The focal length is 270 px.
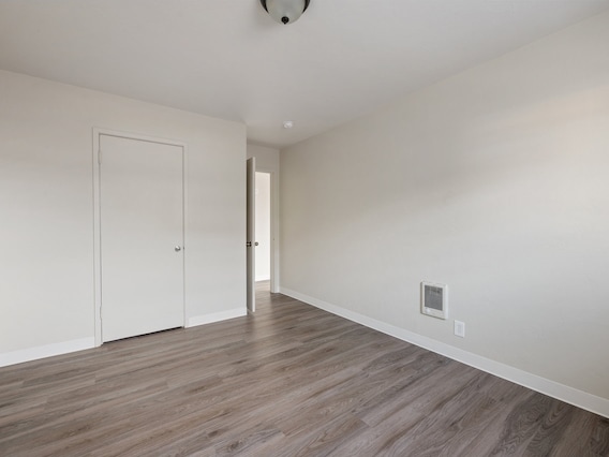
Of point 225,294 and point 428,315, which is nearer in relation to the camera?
point 428,315

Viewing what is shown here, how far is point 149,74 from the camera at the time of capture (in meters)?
2.31

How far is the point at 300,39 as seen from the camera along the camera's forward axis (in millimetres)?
1925

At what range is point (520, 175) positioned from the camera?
2139 mm

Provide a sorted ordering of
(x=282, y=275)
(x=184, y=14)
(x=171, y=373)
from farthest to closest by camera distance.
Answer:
(x=282, y=275)
(x=171, y=373)
(x=184, y=14)

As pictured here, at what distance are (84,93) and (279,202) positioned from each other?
3.00 m

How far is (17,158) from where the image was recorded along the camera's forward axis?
2.23m

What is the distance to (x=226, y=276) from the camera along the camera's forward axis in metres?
3.49

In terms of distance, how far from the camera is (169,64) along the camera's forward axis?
85.9 inches

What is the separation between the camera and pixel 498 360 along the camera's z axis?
2.28 m

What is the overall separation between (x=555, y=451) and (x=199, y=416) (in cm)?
209

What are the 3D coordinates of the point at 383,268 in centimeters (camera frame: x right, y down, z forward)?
(91, 47, 315)

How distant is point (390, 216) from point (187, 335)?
105 inches

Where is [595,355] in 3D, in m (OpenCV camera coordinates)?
(1.92, 0.84, 1.86)

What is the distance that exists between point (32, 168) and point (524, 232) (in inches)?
166

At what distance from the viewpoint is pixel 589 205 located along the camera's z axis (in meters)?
1.88

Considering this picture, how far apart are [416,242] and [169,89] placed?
295 centimetres

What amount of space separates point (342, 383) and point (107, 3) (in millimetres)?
3037

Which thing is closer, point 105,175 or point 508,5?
point 508,5

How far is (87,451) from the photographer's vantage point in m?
1.40

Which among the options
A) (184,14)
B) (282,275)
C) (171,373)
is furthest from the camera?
(282,275)

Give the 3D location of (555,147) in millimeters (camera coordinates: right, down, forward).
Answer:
(1790, -579, 1996)

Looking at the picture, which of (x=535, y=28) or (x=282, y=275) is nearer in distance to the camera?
(x=535, y=28)
